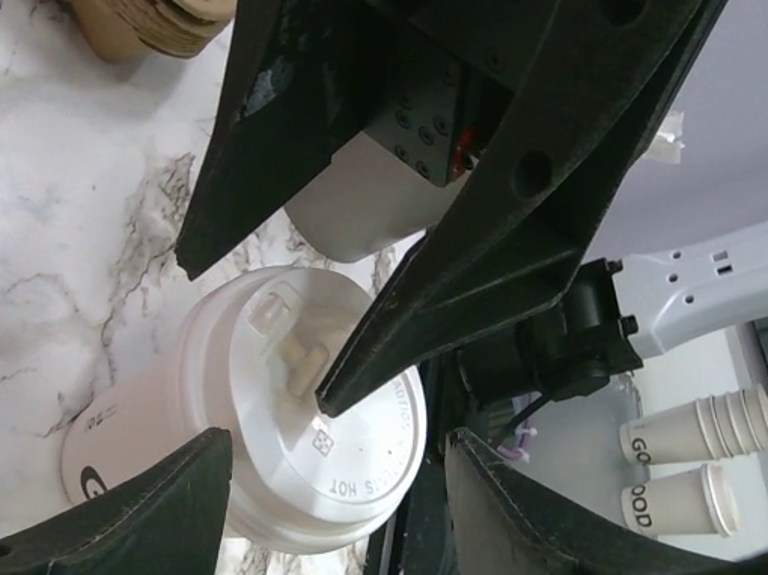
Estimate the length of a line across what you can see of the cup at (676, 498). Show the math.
Actual size: about 7.1 cm
Edges: (670, 476), (687, 534)
Apparent size = sqrt((687 - 670)^2 + (534 - 476)^2) = 60 px
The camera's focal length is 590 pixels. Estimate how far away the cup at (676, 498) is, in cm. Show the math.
Distance = focal length * actual size / apparent size = 590 * 7.1 / 60 = 69.8 cm
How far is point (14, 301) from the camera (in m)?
0.23
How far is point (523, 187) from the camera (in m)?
0.12
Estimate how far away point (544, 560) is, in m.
0.07
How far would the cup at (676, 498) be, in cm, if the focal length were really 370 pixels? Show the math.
Distance = focal length * actual size / apparent size = 370 * 7.1 / 60 = 43.8 cm
